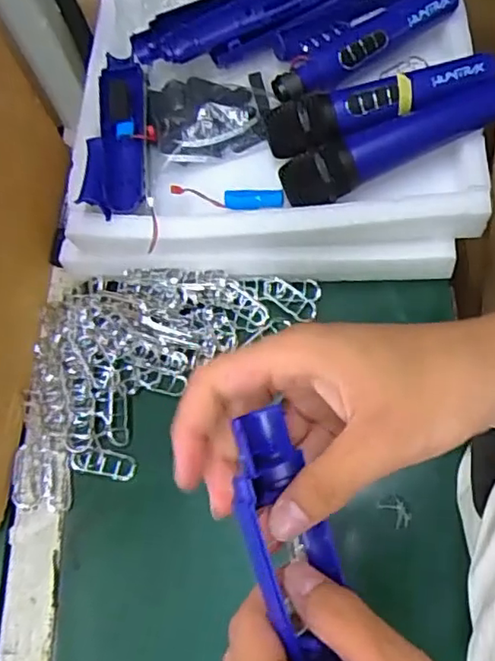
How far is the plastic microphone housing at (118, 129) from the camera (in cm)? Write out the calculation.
Endpoints: (132, 61), (107, 220)
Physical size ≈ 14.0 cm
Size in the image = √((132 - 107)² + (220 - 61)²) = 161 px
Focal length ≈ 600 px
Depth = focal length × physical size / size in the image = 600 × 14.0 / 161 = 52.2 cm
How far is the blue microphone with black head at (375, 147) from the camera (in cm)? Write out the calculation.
Endpoints: (284, 193), (494, 101)
Physical size ≈ 19.2 cm
Size in the image = √((494 - 284)² + (193 - 101)²) = 229 px
Depth = focal length × physical size / size in the image = 600 × 19.2 / 229 = 50.3 cm
